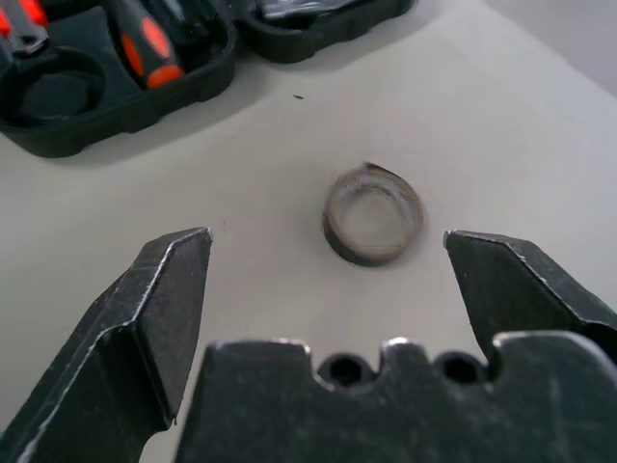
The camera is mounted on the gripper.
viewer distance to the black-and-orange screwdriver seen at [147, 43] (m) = 0.211
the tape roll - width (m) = 0.048
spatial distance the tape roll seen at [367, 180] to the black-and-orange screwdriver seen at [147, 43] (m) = 0.143
